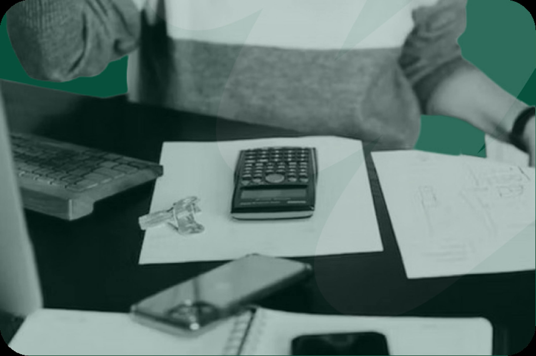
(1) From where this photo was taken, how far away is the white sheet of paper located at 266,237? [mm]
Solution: Maybe 991 mm.
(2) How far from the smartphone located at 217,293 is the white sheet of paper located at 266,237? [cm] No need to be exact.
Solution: About 13 cm, straight-line.
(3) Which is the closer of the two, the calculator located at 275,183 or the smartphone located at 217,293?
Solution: The smartphone is nearer the lens.
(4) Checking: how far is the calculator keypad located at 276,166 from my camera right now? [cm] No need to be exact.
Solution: 108 cm from the camera.
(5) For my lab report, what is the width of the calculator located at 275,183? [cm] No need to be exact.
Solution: Around 9 cm, I'd say.
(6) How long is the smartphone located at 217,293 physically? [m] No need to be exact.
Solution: It measures roughly 0.15 m.
